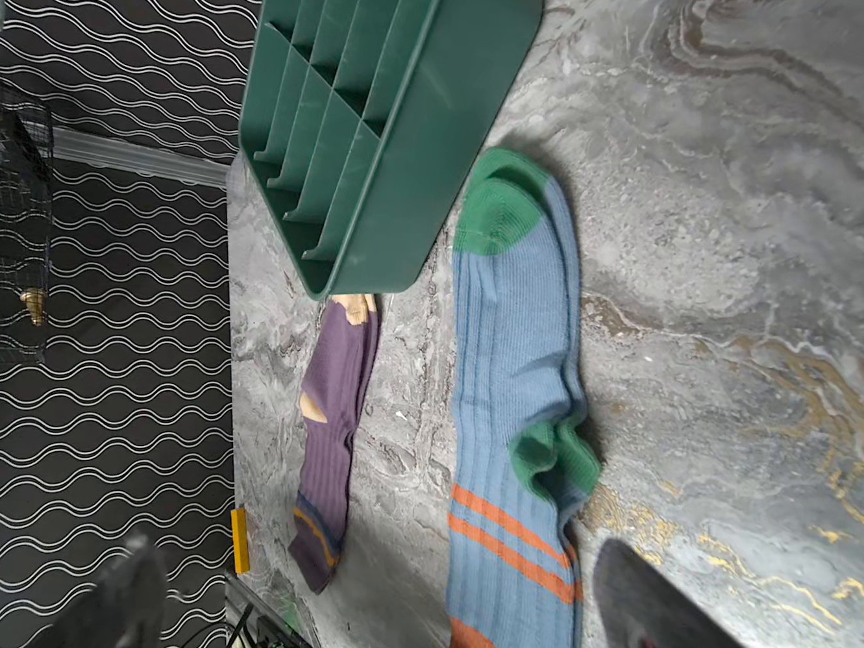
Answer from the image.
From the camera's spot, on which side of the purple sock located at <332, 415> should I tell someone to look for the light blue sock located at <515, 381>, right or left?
Right
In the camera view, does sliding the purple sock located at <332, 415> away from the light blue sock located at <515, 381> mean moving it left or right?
Left
